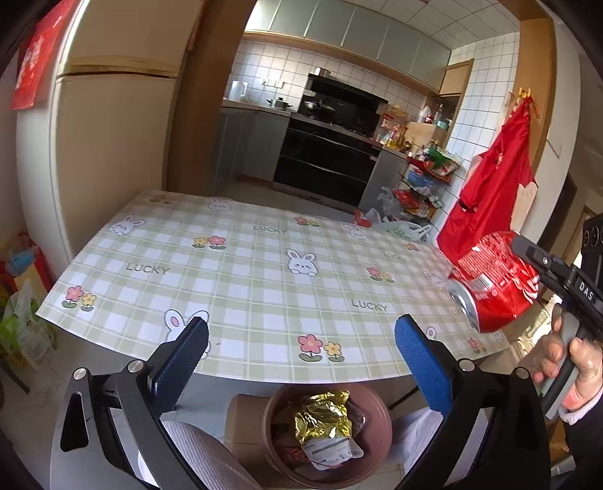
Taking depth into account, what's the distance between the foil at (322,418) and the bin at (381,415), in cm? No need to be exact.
Roughly 12 cm

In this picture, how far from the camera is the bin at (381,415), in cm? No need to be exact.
Roughly 38 cm

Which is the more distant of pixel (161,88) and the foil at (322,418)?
Pixel (161,88)

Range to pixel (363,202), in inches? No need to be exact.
Roughly 89 in

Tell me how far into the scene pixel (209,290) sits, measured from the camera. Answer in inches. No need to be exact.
Roughly 16 in

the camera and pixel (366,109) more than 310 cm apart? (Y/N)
N

